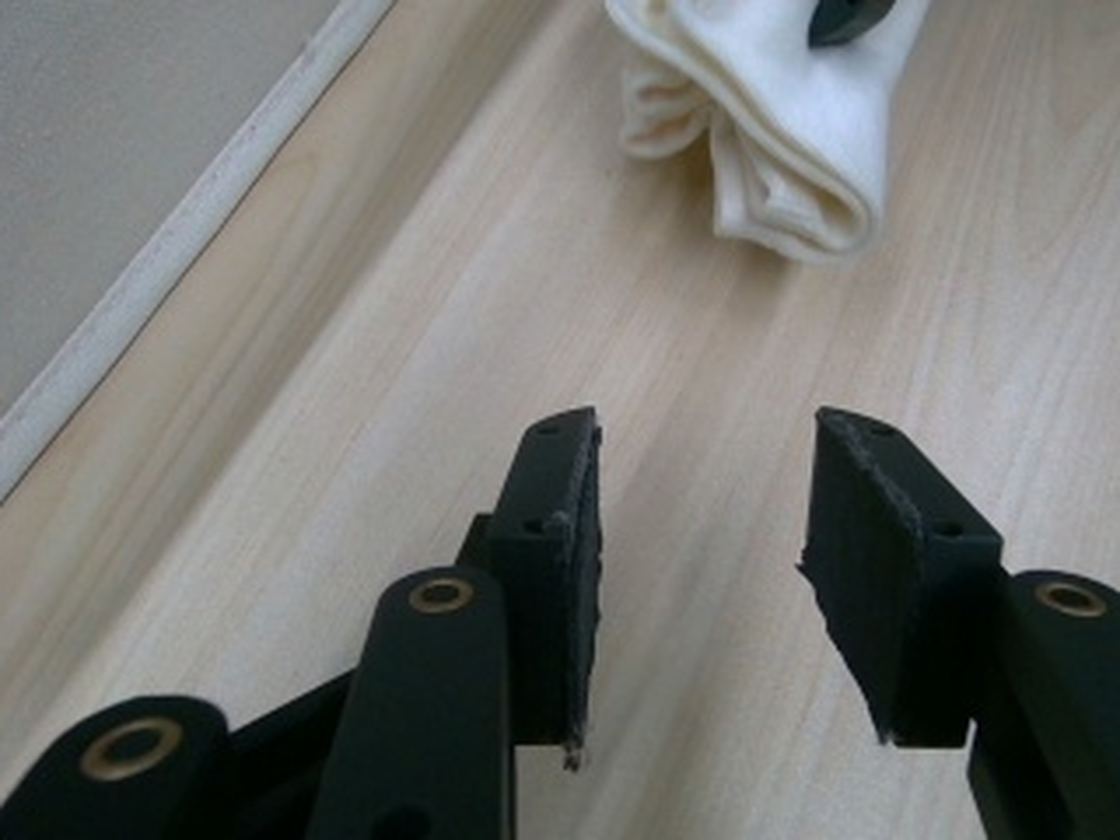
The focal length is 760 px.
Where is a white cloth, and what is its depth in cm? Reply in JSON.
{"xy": [785, 103], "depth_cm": 13.8}
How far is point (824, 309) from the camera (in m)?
0.176
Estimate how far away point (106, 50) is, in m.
0.135
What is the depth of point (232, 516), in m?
0.153
